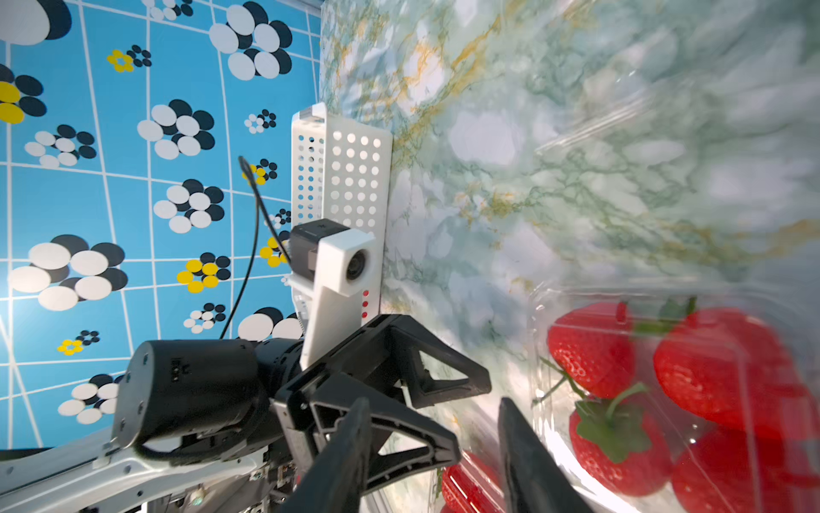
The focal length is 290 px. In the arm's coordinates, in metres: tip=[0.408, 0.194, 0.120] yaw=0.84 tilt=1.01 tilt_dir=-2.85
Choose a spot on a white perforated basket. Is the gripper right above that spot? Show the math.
White perforated basket: at (341, 178)
Going straight down, the gripper lands at: (553, 362)
Error right in the picture ~ -0.235 m
Error up in the picture ~ 0.124 m
Picture right, in the arm's axes = (cos(yaw), sin(yaw)) = (cos(0.84), sin(0.84)) = (0.667, 0.745)
Picture up, in the arm's axes = (-sin(yaw), cos(yaw)) = (-0.745, 0.667)
Move = error right * picture right + error up * picture up = -0.235 * (0.667, 0.745) + 0.124 * (-0.745, 0.667) = (-0.249, -0.092) m
Goal = tip + move = (0.408, 0.194) + (-0.249, -0.092) = (0.159, 0.102) m
Length of the move = sqrt((-0.249)**2 + (-0.092)**2) = 0.265 m
Lined up (within 0.02 m)? 0.265 >= 0.02, so no
